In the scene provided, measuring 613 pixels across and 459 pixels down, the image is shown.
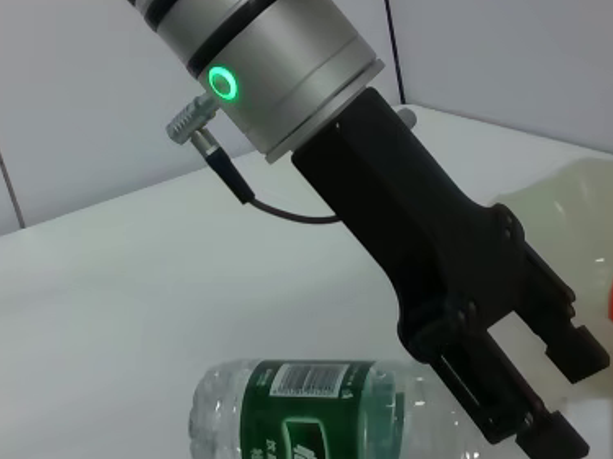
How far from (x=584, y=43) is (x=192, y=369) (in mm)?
399

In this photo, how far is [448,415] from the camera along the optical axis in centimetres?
40.7

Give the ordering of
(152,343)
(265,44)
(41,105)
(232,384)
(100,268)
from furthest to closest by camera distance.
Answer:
(41,105) → (100,268) → (152,343) → (232,384) → (265,44)

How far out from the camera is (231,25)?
32.2 centimetres

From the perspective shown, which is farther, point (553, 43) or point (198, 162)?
point (198, 162)

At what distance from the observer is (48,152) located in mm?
900

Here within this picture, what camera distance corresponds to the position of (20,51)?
0.865 metres

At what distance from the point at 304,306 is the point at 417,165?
308mm

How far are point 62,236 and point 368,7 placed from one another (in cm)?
38.0

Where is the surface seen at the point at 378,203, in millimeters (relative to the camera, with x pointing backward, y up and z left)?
(-333, 9, -24)

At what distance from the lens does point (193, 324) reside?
641 millimetres

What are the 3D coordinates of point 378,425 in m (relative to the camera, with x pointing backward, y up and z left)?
(-0.406, -0.081, -0.029)

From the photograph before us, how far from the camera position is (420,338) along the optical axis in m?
0.335

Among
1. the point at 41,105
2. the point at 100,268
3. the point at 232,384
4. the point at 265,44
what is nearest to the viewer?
the point at 265,44

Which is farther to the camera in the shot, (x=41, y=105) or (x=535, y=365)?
(x=41, y=105)

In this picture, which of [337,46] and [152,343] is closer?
[337,46]

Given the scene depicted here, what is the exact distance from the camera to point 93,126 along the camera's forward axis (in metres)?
0.911

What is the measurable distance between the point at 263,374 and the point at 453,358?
0.405ft

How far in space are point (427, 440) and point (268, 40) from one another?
0.586 feet

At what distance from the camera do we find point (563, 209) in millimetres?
591

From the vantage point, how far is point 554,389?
49.3 cm

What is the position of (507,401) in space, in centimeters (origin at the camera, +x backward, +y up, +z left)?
(-33.8, -5.8, -6.8)

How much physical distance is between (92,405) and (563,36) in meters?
0.461
